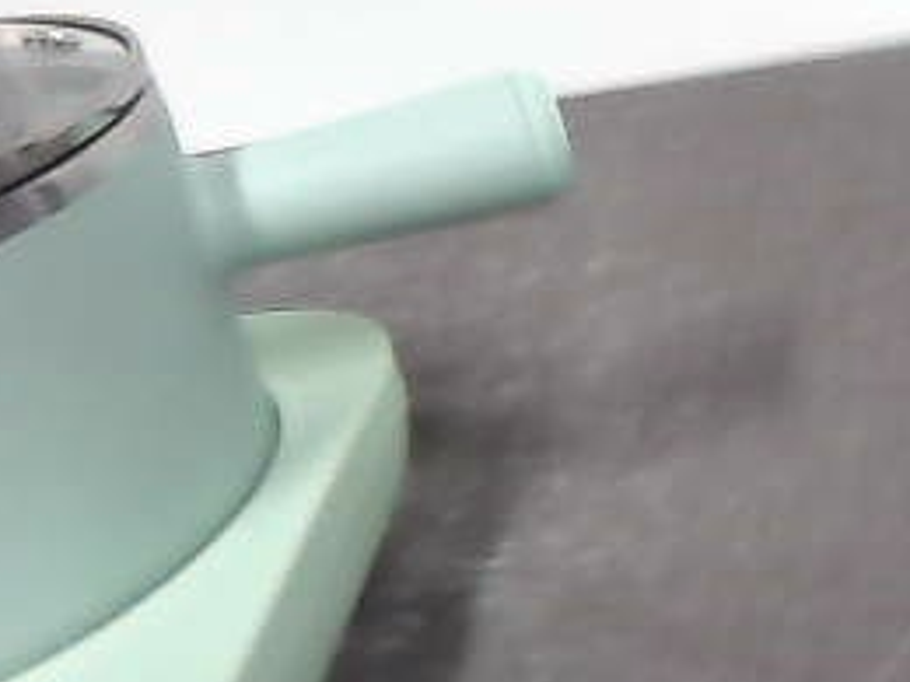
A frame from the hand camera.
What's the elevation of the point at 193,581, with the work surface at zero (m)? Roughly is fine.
0.06 metres
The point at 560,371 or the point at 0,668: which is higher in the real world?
The point at 0,668
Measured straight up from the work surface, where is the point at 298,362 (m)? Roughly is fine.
0.06 metres
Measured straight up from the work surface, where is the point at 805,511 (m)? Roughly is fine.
0.00 metres
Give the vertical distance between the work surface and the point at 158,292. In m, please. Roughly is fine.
0.11 metres
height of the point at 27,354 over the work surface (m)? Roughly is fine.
0.11 metres
